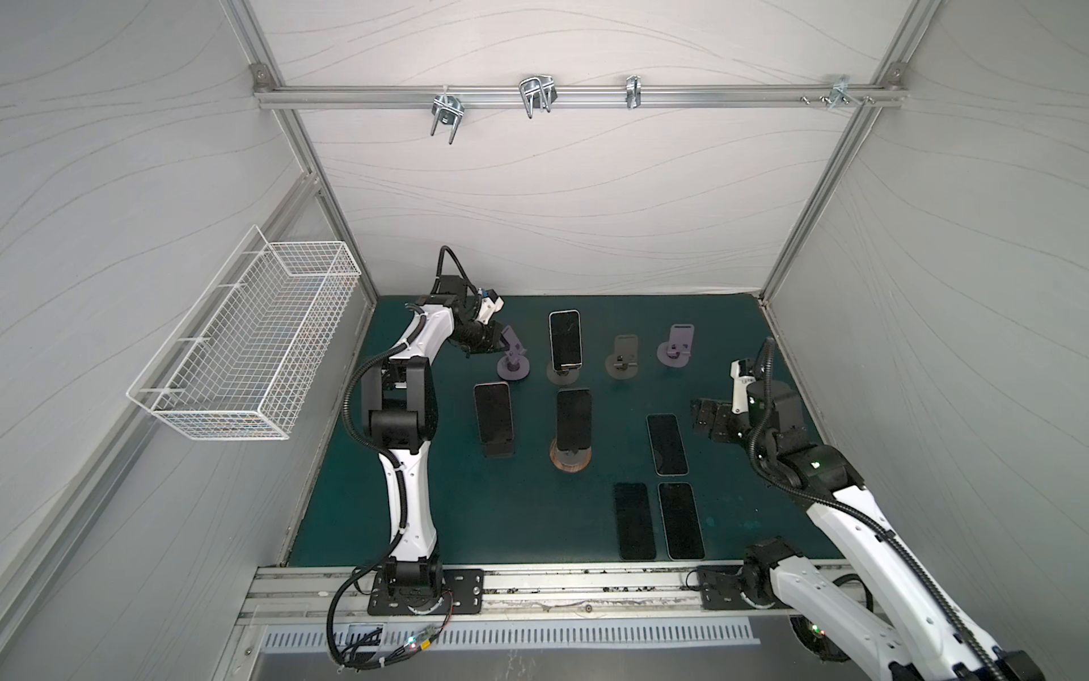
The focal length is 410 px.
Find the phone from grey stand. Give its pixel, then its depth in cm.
(679, 509), 84.2 cm
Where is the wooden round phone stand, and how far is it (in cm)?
(569, 461), 91.1 cm
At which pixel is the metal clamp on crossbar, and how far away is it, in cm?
(447, 109), 82.1 cm
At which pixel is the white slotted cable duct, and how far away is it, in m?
(281, 639), 0.708 m
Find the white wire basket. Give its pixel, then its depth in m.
(243, 361), 0.697 m
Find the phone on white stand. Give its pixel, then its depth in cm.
(564, 326), 98.0 cm
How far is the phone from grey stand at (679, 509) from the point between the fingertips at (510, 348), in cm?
51.0
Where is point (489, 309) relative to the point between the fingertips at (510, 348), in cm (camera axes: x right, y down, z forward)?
-4.2, -9.3, -4.9
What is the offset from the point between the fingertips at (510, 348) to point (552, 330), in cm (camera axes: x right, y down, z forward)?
10.3, -4.4, -2.2
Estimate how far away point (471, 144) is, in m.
0.874
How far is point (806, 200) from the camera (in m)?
1.045
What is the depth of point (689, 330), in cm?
103.9
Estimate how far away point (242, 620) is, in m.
0.728
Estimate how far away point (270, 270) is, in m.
0.781
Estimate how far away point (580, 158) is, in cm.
94.1
